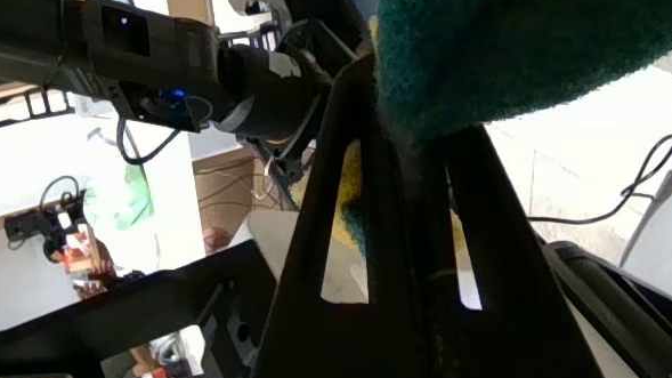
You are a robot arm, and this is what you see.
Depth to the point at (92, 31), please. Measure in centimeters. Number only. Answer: 53.9
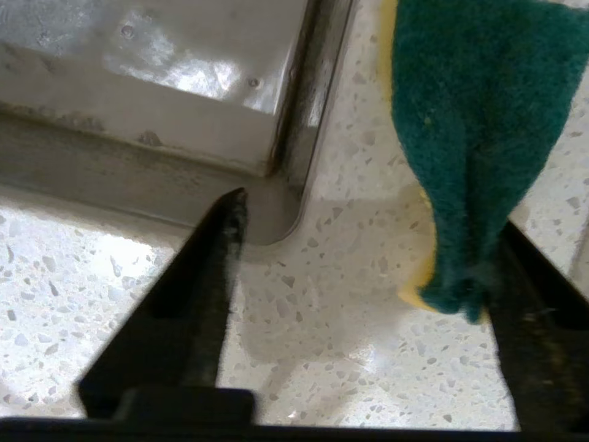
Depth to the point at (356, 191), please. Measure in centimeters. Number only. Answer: 13.5
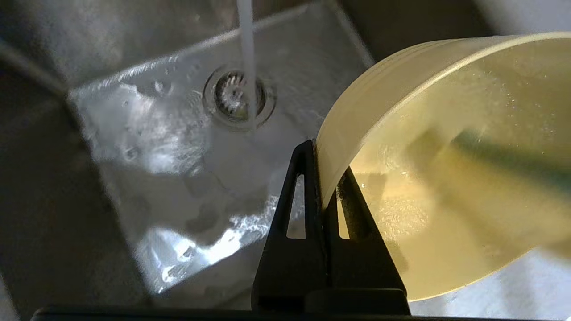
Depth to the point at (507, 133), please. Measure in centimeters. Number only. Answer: 14.5
